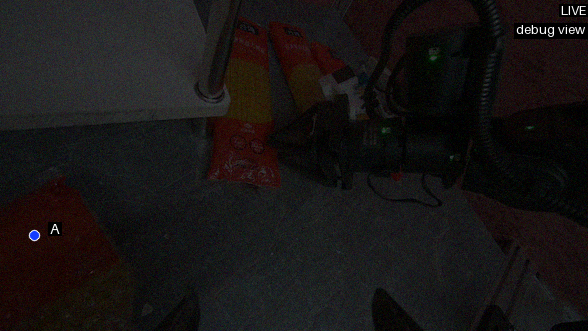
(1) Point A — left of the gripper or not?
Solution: Yes
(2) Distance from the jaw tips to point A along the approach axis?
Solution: About 5.0 centimetres
